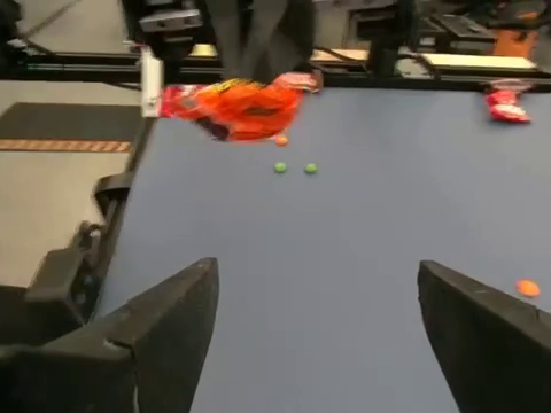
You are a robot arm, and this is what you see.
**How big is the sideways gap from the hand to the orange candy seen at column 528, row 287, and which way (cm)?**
Something like 21 cm to the right.

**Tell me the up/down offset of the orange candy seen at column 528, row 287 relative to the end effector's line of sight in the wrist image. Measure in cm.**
Just 13 cm down.

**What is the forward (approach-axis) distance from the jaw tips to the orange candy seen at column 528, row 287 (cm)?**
Roughly 19 cm ahead of the tips.

